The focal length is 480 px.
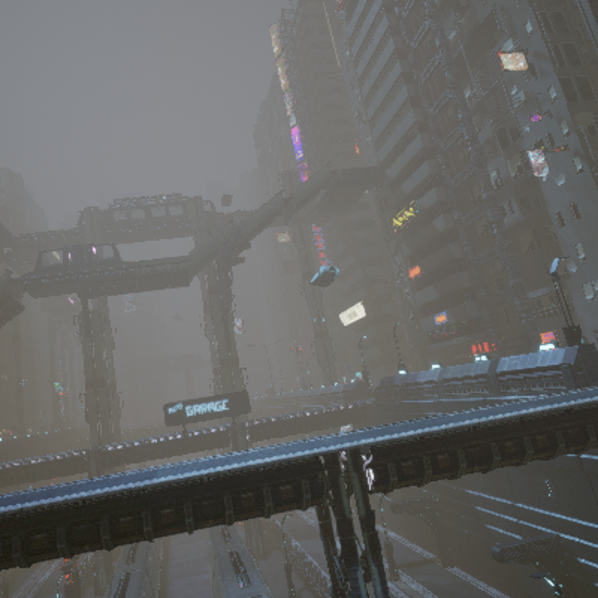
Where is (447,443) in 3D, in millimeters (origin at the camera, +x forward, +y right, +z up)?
(18086, 5152, -5095)

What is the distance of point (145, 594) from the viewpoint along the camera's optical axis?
30119mm

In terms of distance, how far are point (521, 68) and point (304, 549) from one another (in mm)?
45899

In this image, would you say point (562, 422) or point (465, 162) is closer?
point (562, 422)

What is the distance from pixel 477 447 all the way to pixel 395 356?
54753mm

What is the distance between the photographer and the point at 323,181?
58.9 m

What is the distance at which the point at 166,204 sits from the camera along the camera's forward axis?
71361 mm

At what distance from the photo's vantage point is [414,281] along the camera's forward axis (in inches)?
2230

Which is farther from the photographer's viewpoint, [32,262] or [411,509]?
[32,262]

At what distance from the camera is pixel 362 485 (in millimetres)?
17611

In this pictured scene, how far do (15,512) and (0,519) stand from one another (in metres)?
1.28

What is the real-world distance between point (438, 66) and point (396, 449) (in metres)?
43.4

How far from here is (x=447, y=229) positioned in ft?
163

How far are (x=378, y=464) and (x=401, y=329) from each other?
2235 inches

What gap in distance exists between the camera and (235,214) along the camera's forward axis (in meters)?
73.4

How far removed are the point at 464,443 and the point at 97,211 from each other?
62947 millimetres

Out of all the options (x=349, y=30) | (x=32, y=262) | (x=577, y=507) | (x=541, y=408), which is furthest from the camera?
(x=32, y=262)

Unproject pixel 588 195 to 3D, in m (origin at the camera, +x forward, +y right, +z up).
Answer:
(37.52, 20.58, 7.63)

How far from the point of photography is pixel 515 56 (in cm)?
4194

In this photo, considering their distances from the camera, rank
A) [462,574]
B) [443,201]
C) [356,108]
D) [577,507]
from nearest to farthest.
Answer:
[577,507] < [462,574] < [443,201] < [356,108]

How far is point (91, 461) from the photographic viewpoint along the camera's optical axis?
41802mm

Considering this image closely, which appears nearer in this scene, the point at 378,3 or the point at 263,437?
the point at 263,437

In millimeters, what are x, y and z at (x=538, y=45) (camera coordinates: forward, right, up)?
(39399, 18331, 19797)
